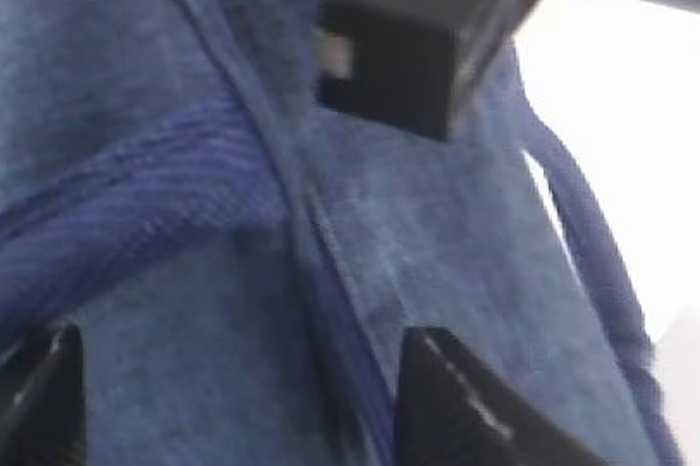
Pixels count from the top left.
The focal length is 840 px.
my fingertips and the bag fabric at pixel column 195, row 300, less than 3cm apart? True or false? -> True
